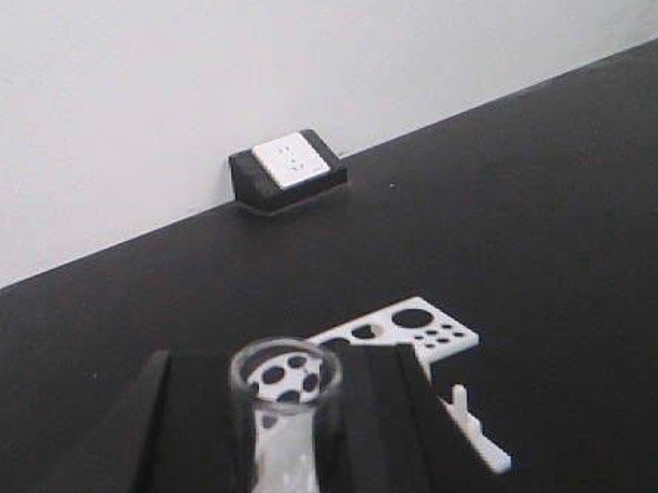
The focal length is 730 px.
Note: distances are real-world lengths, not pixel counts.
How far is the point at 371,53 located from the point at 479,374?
652 mm

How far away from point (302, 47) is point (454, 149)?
0.933 ft

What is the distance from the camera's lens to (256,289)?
2.670ft

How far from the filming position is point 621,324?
67.8 centimetres

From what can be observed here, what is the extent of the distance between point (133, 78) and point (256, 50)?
188mm

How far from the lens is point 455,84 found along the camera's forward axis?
1.27 meters

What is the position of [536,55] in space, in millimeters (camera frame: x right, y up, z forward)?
(386, 358, 1377)

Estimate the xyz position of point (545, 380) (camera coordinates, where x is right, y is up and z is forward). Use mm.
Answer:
(177, -110, 620)

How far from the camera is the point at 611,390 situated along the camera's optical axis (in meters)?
0.60

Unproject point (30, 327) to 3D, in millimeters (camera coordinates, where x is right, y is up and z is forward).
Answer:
(-331, -90, 793)

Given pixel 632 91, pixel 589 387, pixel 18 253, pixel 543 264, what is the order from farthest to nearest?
pixel 632 91 → pixel 18 253 → pixel 543 264 → pixel 589 387

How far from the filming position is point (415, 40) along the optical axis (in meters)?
1.18

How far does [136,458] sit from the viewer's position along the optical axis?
0.09 meters

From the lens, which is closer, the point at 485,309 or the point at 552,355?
the point at 552,355

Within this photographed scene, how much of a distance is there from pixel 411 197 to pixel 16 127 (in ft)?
1.68

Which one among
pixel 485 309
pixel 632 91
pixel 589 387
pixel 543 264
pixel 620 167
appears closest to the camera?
pixel 589 387

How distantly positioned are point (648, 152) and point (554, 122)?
0.19m

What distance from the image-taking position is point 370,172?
3.574ft

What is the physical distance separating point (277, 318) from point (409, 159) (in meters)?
0.46

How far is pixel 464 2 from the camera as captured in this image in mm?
1224

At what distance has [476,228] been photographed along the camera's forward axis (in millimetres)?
885

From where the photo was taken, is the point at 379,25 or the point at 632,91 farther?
the point at 632,91

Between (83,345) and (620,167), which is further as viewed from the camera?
(620,167)
